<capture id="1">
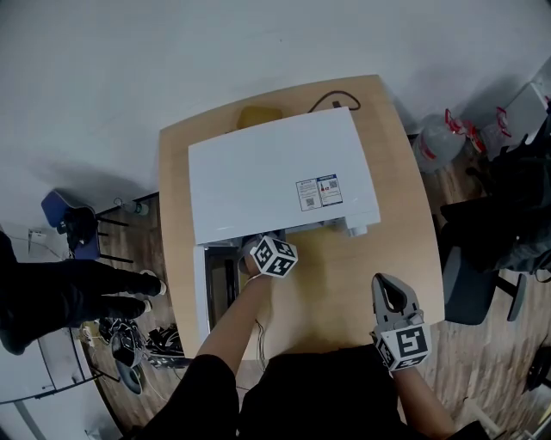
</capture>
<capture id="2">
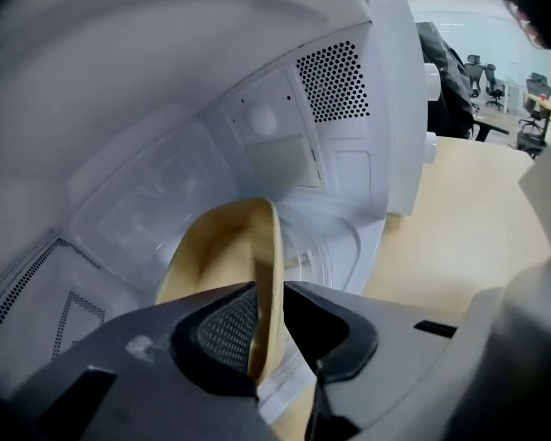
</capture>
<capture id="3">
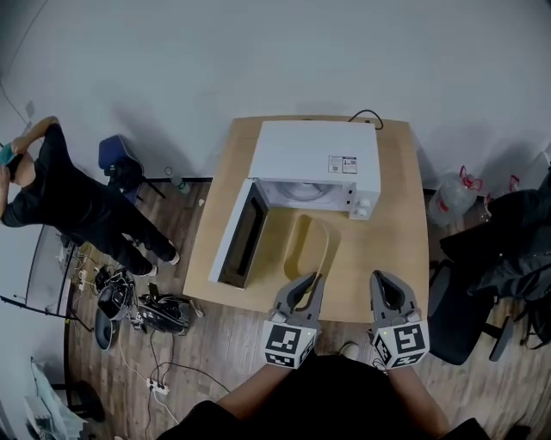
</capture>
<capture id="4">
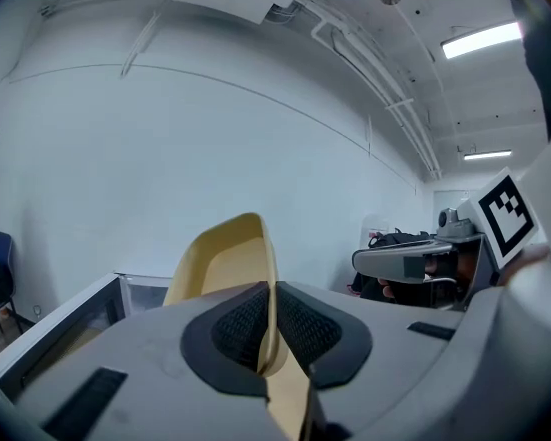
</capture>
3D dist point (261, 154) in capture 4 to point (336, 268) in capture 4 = 130 centimetres.
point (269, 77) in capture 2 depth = 10 centimetres.
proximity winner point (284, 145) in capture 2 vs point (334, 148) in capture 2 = Point (334, 148) in capture 2.
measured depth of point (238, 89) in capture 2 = 13 centimetres.
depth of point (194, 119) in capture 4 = 73 centimetres.
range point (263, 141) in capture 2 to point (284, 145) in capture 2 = 3 centimetres.
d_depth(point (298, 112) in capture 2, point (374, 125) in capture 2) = 3 centimetres.
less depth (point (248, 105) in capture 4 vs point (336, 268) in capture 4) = Point (248, 105) in capture 4.
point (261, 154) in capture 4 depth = 98 centimetres.
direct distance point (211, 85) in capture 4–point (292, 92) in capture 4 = 71 centimetres.
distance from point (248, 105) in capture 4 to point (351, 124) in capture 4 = 129 centimetres.
